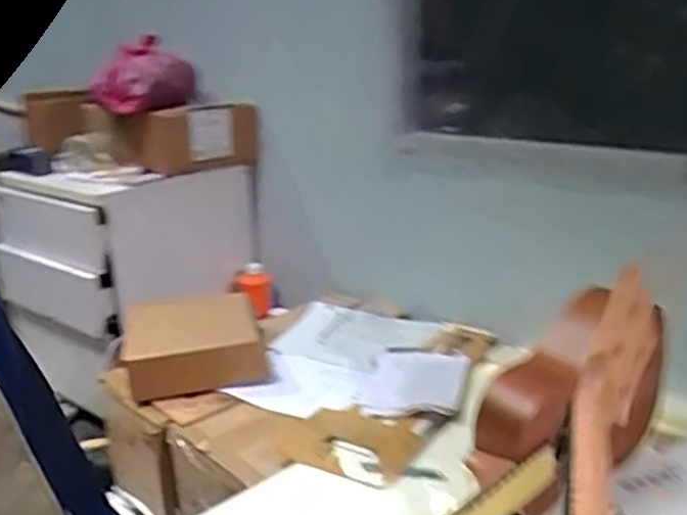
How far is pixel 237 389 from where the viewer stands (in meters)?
1.053

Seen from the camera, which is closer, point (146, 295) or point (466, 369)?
point (466, 369)

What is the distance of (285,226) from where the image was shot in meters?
1.647

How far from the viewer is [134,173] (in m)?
1.450

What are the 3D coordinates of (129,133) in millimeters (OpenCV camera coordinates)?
(-449, -260, 1439)

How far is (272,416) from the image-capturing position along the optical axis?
0.983 metres

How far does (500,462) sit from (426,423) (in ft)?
0.803

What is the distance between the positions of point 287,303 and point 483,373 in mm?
652

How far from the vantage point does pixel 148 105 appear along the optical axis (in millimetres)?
1422

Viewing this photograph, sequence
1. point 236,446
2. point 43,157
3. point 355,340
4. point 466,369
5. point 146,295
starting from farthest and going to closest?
point 43,157, point 146,295, point 355,340, point 466,369, point 236,446

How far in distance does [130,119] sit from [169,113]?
0.322 feet

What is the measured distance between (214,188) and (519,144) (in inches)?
32.03

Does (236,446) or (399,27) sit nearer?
(236,446)

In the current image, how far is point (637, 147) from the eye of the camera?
1035 millimetres

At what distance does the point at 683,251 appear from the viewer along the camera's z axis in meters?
0.978

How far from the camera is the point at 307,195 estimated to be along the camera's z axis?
1.648m

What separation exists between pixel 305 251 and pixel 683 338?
0.806m

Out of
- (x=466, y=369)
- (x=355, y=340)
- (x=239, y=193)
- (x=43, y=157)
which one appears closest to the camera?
(x=466, y=369)

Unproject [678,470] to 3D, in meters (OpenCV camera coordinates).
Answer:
(0.377, 0.240, 0.780)

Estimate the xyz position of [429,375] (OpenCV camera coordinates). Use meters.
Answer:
(0.128, 0.176, 1.028)

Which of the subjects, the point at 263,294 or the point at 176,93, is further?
the point at 263,294

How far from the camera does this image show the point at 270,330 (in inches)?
54.29

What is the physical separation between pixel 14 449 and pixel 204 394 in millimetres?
870
